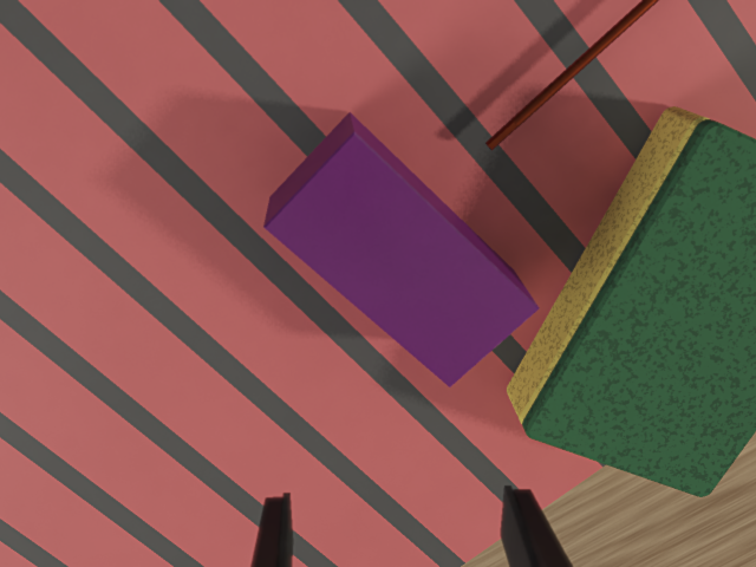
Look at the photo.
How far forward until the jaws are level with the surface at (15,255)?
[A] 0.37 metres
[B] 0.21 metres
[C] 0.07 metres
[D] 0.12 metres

D

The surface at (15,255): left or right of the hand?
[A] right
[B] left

B

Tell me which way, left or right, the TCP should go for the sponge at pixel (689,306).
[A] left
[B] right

B

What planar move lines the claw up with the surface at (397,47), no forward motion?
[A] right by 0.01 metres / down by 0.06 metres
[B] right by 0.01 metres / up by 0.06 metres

B

